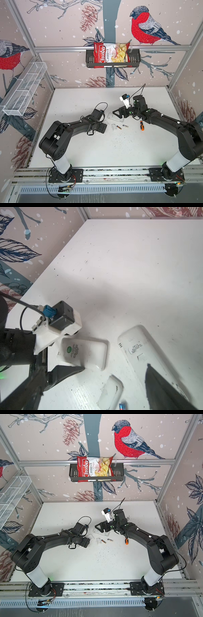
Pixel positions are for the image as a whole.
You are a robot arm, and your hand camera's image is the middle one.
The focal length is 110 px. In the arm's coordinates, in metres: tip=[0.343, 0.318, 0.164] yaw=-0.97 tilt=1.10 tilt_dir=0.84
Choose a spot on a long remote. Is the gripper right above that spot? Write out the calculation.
Long remote: pixel (141, 351)
Where the gripper would land: (129, 379)
Error right in the picture ≈ 0.030 m
Error up in the picture ≈ 0.039 m
Picture right, in the arm's axes = (cos(yaw), sin(yaw)) = (cos(-0.97), sin(-0.97)) = (0.565, -0.825)
Picture up, in the arm's axes = (-sin(yaw), cos(yaw)) = (0.825, 0.565)
Move = error right · picture right + error up · picture up = 0.030 · (0.565, -0.825) + 0.039 · (0.825, 0.565) = (0.049, -0.003) m
New position = tip + move = (0.343, 0.318) + (0.049, -0.003) = (0.392, 0.315) m
Length of the move = √(0.049² + (-0.003)²) = 0.049 m
Lined up (within 0.02 m)? 0.049 ≥ 0.02, so no
